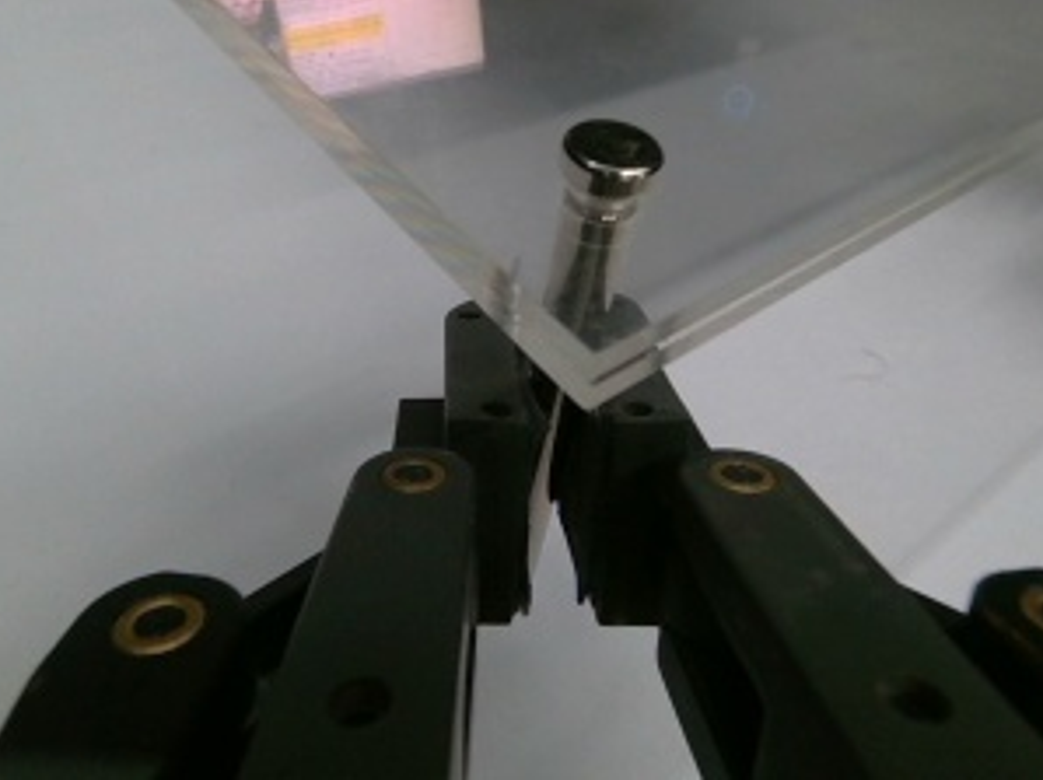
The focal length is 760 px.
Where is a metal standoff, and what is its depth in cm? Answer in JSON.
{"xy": [610, 152], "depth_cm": 8.4}
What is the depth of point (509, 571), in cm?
8.1
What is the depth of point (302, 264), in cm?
15.6
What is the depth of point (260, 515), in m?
0.13
